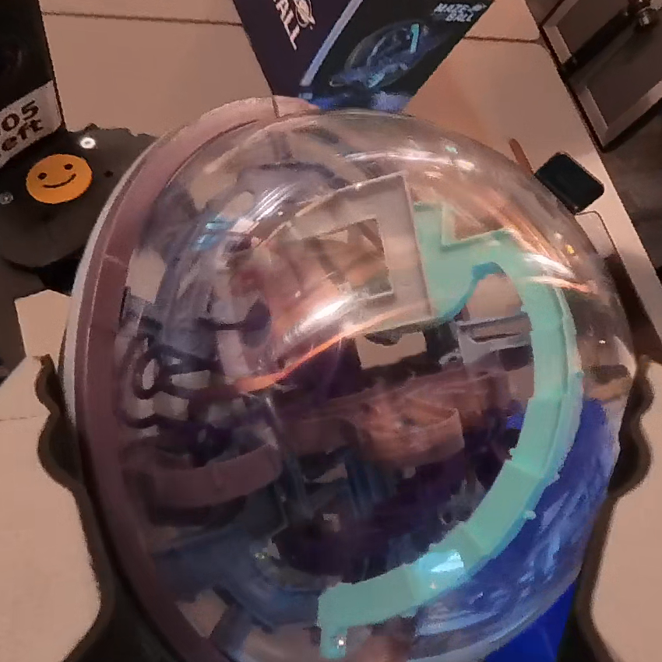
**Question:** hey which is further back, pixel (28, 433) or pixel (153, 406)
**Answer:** pixel (153, 406)

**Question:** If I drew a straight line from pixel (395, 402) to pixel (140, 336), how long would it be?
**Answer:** 5.2 cm

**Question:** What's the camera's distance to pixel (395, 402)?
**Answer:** 12.5 cm

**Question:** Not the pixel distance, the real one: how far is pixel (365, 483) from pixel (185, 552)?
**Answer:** 3.8 cm

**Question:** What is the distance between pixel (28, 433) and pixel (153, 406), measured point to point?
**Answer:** 2.5 cm

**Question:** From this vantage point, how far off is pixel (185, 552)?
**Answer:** 11.8 cm

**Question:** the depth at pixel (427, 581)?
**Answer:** 12.2 cm

